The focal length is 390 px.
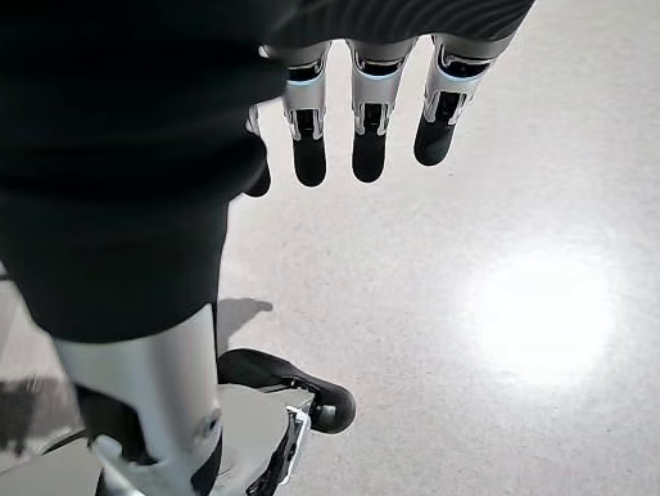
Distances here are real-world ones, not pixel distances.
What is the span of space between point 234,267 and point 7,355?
388 millimetres

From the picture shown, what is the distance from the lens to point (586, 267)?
53.0 centimetres

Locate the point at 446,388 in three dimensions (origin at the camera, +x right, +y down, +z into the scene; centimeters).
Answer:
(15.8, 19.3, 52.2)

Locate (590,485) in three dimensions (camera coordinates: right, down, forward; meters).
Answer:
(0.326, 0.298, 0.468)

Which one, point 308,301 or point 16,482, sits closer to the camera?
point 16,482

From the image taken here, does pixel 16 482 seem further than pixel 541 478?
No

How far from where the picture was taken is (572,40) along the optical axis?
0.61m

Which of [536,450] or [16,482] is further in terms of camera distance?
[536,450]

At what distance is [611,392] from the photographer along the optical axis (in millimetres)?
490

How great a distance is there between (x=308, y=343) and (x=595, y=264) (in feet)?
1.36

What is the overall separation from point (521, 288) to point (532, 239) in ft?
0.24

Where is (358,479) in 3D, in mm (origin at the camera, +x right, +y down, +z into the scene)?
(39, 313, 517)

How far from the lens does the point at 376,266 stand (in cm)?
58.1

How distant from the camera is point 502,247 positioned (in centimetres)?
55.4

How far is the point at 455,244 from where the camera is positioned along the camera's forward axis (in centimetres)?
56.7

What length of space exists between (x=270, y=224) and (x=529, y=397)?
44.6 cm

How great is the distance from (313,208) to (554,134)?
1.238 ft

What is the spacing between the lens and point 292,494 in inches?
20.87

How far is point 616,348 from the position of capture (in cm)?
50.1

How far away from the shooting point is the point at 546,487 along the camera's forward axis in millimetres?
475

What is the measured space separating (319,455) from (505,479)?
9.65 inches
